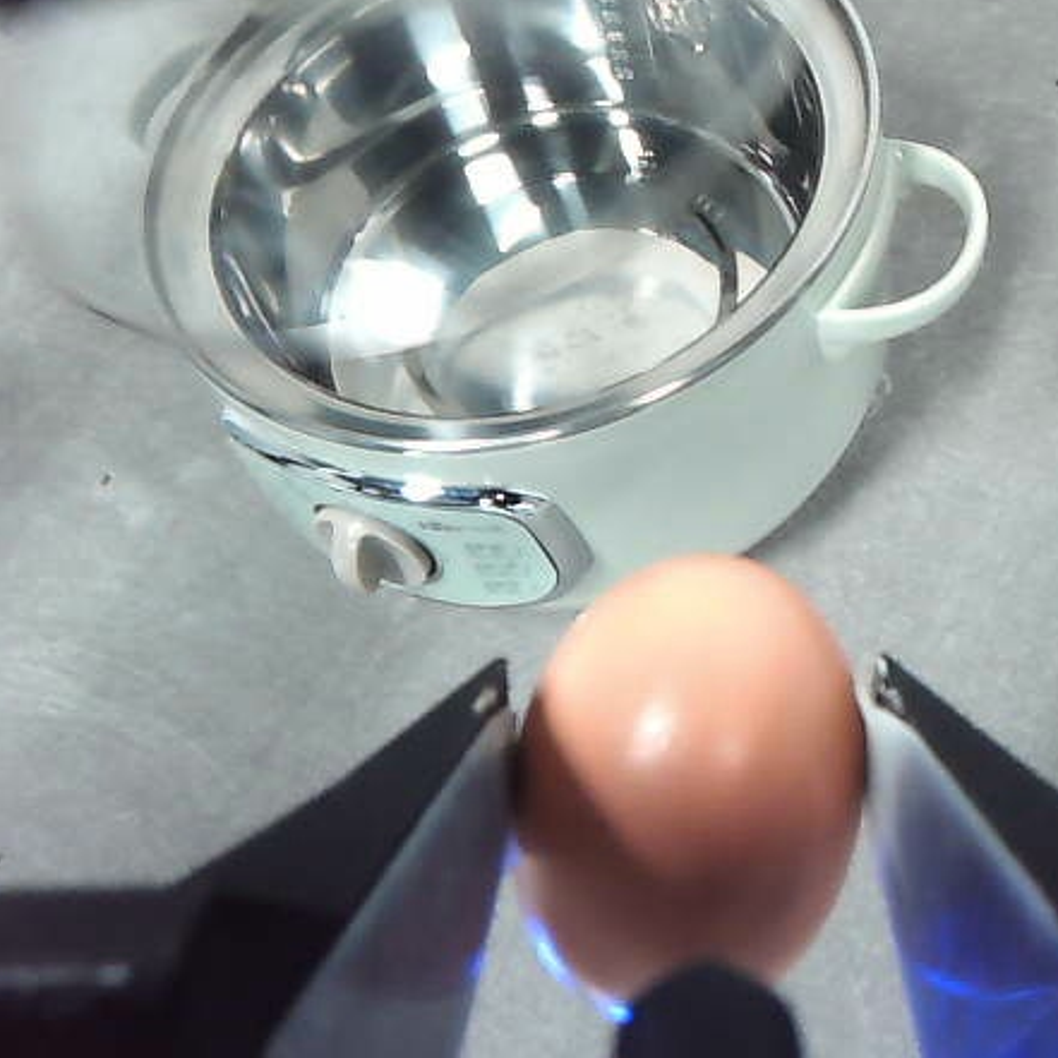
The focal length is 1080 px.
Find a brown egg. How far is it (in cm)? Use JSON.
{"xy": [689, 759], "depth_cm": 10.9}
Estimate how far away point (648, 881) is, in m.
0.11
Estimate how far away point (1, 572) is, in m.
0.45
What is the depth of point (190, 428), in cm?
47.6
